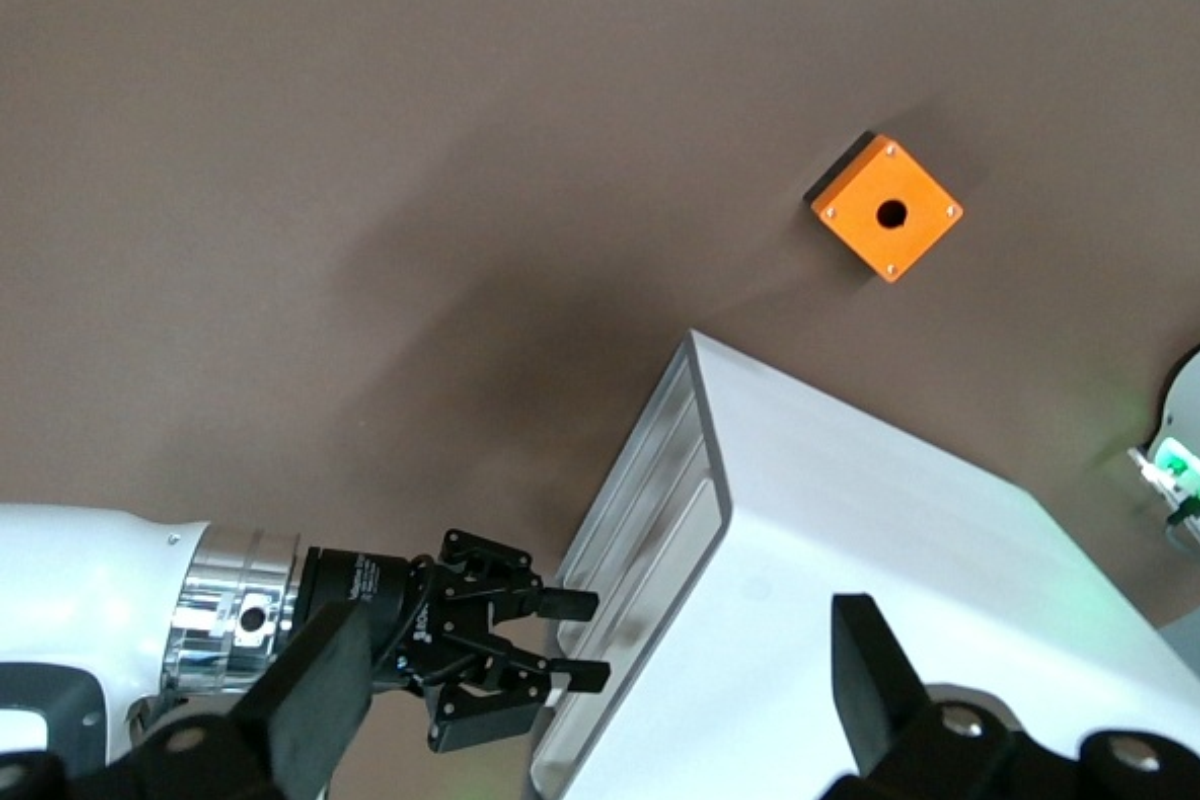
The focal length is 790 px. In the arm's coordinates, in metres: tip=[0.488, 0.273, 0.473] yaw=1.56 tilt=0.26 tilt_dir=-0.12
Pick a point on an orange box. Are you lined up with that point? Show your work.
Orange box: at (876, 199)
Spot straight below the gripper: (649, 179)
Error right in the image ≈ 0.161 m
Error up in the image ≈ -0.004 m
Image right, in the arm's axes = (cos(yaw), sin(yaw)) = (cos(1.56), sin(1.56)) = (0.011, 1.000)
Image up, in the arm's axes = (-sin(yaw), cos(yaw)) = (-1.000, 0.011)
Move = error right * image right + error up * image up = 0.161 * (0.011, 1.000) + (-0.004) * (-1.000, 0.011) = (0.006, 0.161) m
Target = tip + move = (0.488, 0.273) + (0.006, 0.161) = (0.494, 0.434) m
Distance to move = sqrt(0.006^2 + 0.161^2) = 0.161 m
Lined up (within 0.02 m)? 0.161 >= 0.02, so no
